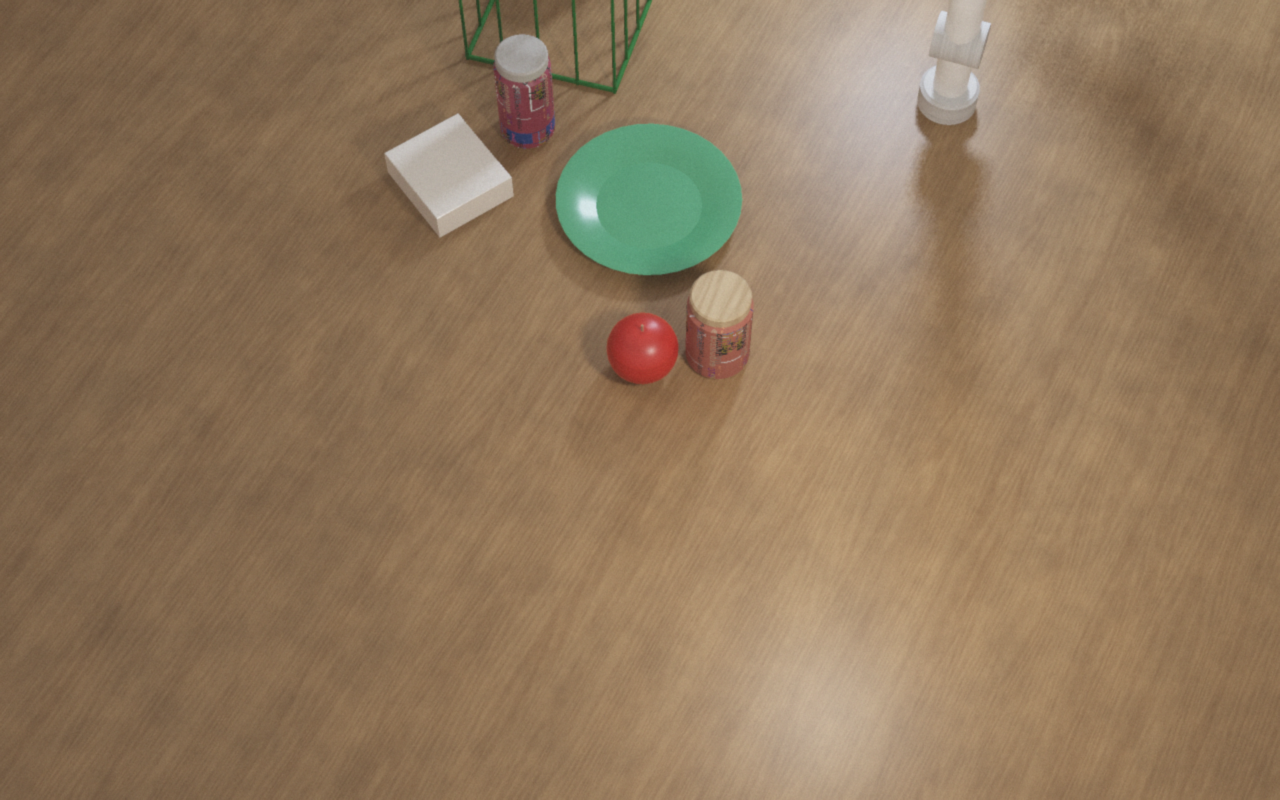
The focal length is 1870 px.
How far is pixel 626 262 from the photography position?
205.4cm

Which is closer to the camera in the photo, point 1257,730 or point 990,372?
point 1257,730

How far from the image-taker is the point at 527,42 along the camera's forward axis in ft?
6.753

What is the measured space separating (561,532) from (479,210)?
40.9 centimetres

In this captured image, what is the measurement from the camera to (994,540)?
1898 mm

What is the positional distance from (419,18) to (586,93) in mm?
234

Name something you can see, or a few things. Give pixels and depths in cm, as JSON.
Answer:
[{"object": "plate", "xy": [648, 199], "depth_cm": 210.9}]

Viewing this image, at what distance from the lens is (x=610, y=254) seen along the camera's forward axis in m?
2.061

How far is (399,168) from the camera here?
209.2cm

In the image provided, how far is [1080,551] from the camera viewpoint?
1891mm

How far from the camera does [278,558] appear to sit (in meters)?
1.892

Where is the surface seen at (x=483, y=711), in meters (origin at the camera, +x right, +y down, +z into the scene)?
(-0.151, 0.301, 1.809)

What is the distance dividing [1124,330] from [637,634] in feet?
2.081

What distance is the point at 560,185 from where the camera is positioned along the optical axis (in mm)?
2102

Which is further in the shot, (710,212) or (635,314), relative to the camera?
(710,212)

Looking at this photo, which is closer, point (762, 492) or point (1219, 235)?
point (762, 492)

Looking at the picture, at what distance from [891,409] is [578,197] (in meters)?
0.430

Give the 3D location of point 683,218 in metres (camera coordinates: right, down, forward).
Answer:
(0.049, -0.203, 2.096)
